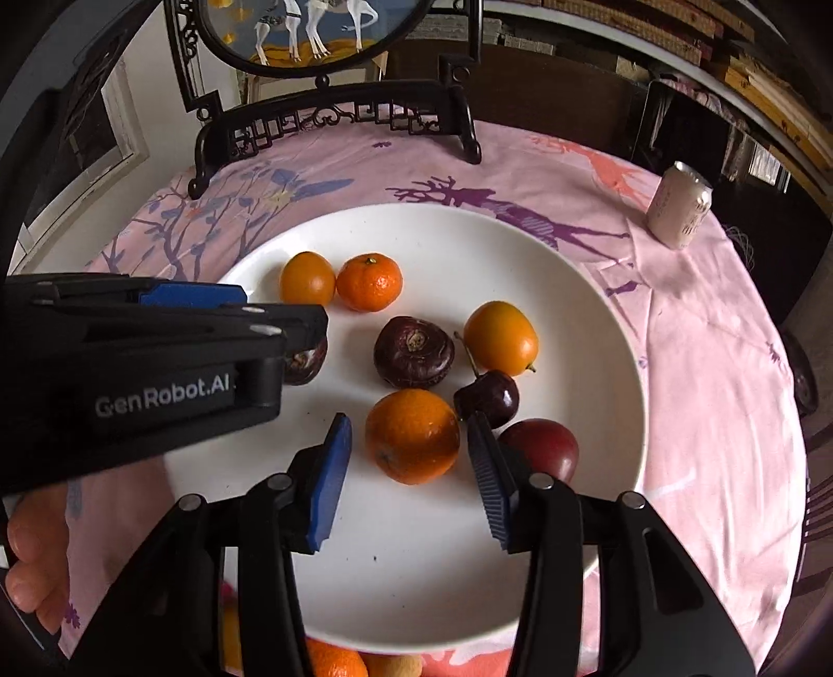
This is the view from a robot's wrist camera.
[INFO] real distance the drink can at column 672, row 220 to the big orange at column 412, row 431: 14 inches
[INFO] closer to viewer the white oval plate vs the drink can: The white oval plate
